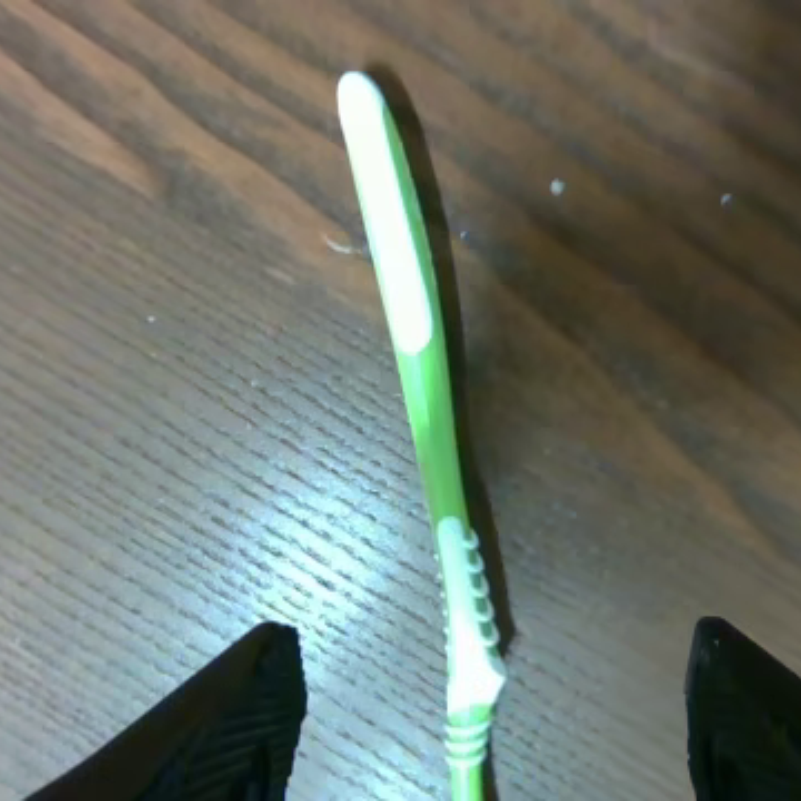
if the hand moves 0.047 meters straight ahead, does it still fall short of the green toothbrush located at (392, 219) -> Yep
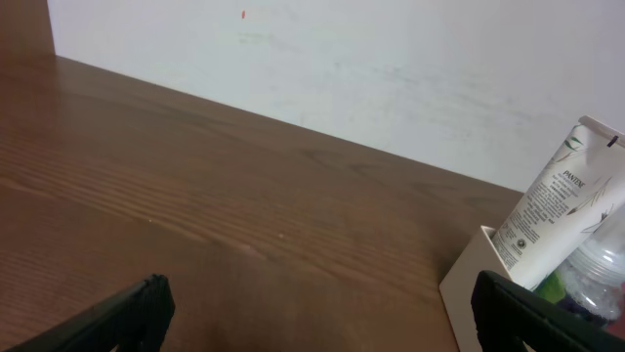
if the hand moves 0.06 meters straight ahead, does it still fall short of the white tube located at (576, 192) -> Yep
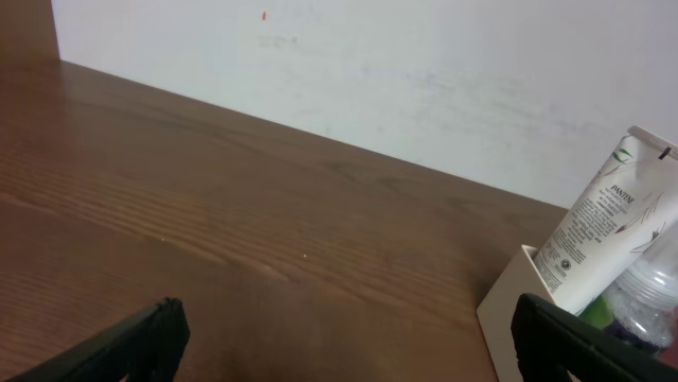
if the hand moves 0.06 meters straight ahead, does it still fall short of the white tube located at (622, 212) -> Yep
